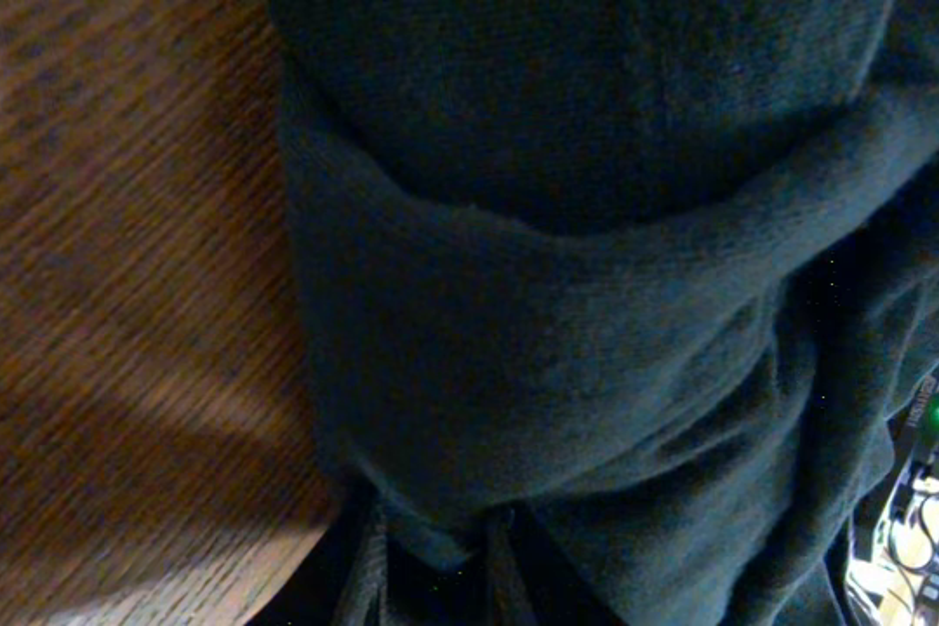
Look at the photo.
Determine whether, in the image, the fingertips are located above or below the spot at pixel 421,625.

Above.

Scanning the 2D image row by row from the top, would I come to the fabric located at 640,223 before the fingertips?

Yes.

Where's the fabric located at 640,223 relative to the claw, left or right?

Right.

